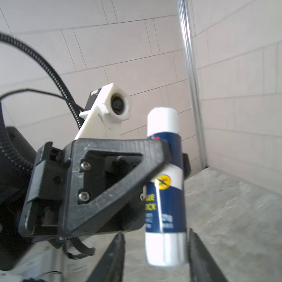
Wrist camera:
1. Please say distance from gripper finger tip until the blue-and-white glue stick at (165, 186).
0.032 m.
